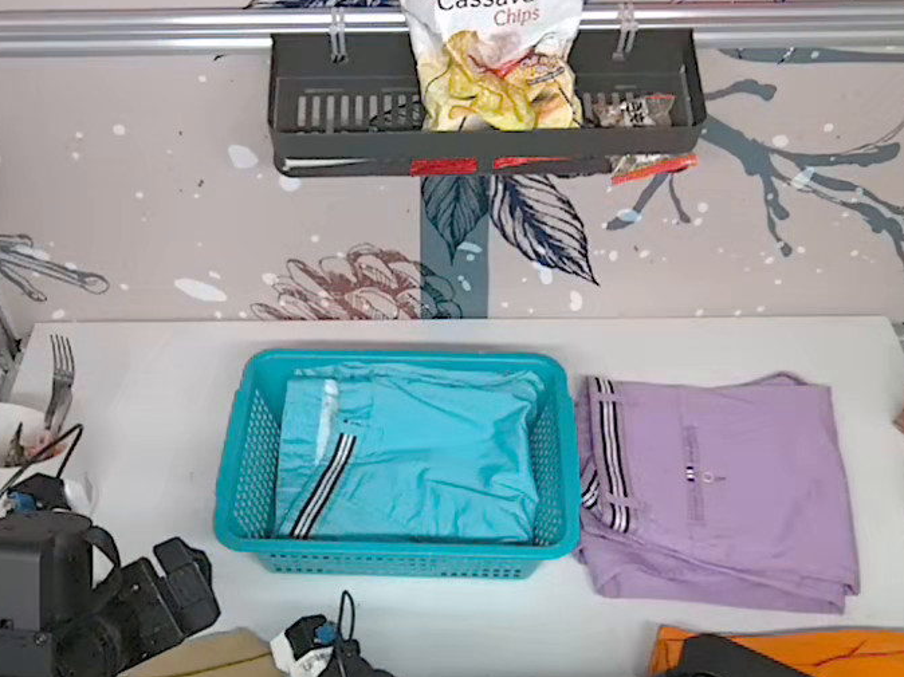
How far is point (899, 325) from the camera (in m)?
1.252
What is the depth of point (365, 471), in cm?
105.3
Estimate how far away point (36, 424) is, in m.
1.023
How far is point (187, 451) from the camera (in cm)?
111.0
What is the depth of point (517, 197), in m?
1.155
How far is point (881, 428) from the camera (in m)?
1.132
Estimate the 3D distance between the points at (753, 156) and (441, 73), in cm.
43.2
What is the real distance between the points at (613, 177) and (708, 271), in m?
0.364
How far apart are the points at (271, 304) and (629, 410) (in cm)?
47.5
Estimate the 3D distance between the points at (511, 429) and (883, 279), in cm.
54.8
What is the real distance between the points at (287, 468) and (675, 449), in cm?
43.1
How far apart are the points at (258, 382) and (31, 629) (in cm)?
55.7
